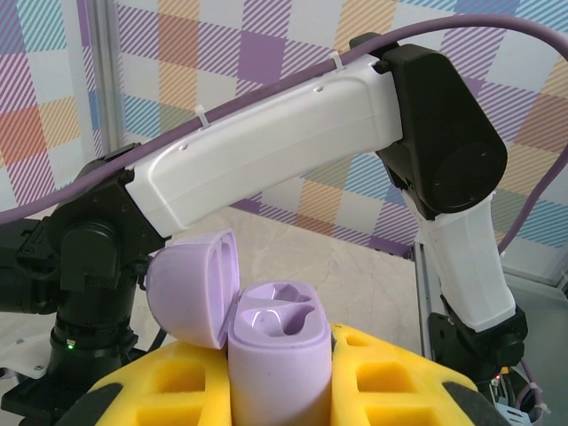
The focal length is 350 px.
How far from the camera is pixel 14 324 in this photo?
1.436 ft

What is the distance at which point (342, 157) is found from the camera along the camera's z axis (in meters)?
0.235

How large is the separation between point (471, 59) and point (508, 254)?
39.9 cm

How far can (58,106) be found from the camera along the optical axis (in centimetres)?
67.5

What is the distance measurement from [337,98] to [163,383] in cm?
18.7

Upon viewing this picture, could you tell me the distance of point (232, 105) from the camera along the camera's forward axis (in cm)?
23.0

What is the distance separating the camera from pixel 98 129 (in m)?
0.804

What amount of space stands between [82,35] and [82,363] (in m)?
0.674

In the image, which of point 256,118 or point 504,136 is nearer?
point 256,118

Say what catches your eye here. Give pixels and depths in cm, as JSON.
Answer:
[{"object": "lavender charging case", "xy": [280, 359], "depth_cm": 5.8}]

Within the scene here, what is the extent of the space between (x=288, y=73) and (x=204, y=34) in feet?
0.602

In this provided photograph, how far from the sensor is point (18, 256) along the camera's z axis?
23.6cm

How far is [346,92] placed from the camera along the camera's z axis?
0.210 meters

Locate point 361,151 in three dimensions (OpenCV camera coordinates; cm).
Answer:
(5.5, -4.2, 23.3)

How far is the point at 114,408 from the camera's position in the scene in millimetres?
55

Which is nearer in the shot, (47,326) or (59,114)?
(47,326)

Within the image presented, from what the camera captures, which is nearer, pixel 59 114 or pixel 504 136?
pixel 504 136

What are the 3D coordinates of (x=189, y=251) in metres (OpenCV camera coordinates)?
(-0.017, 0.007, 0.065)
